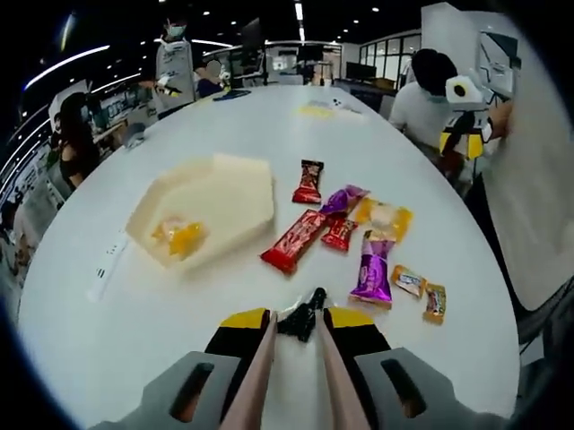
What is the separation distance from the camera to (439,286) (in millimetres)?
152

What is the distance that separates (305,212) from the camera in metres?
0.218

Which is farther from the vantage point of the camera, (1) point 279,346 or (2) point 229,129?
(2) point 229,129

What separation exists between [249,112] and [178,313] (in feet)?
2.263

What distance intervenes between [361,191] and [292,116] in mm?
451

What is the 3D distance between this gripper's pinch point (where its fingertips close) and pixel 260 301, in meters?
0.047

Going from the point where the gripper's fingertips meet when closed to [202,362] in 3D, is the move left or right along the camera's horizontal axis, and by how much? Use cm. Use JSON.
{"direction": "left", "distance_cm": 3.2}

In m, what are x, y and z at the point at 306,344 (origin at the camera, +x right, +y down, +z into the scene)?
(0.011, 0.100, 0.129)

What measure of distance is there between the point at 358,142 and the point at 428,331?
0.402 meters

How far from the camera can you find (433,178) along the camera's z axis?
0.308 meters

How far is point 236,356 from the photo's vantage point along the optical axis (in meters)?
0.063

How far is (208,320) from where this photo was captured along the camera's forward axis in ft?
0.462

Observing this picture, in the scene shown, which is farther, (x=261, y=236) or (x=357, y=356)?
(x=261, y=236)

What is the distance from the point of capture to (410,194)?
0.265 meters

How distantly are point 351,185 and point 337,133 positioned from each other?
268mm

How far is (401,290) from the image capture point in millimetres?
157

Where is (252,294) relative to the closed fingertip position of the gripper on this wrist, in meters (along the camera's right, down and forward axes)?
(-0.034, 0.017, 0.037)

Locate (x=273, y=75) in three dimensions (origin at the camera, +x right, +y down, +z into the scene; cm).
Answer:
(-54.2, -404.8, 417.1)

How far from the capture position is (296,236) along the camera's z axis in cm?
19.4

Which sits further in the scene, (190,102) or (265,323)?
(190,102)

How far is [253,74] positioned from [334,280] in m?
2.111

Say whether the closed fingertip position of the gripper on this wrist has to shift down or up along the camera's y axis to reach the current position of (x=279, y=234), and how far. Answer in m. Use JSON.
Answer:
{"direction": "up", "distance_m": 0.035}

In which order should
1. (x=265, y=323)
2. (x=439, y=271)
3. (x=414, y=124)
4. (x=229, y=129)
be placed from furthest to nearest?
1. (x=414, y=124)
2. (x=229, y=129)
3. (x=439, y=271)
4. (x=265, y=323)

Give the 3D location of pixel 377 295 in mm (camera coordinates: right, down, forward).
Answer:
(73, 65, 144)

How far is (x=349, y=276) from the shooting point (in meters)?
0.173

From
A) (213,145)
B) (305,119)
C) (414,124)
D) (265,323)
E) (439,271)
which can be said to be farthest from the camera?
(414,124)

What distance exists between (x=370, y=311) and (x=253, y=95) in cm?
124.0
